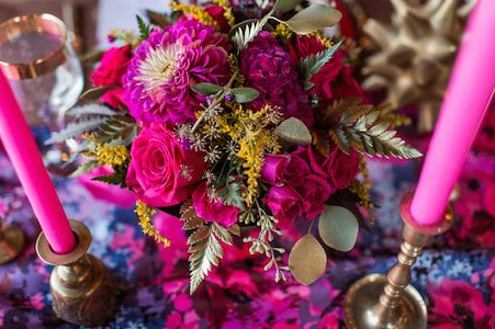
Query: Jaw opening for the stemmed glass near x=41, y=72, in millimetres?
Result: 84 mm
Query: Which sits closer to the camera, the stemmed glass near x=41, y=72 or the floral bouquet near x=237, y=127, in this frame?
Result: the floral bouquet
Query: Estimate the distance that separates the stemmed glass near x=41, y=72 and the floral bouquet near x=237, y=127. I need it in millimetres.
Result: 283 mm
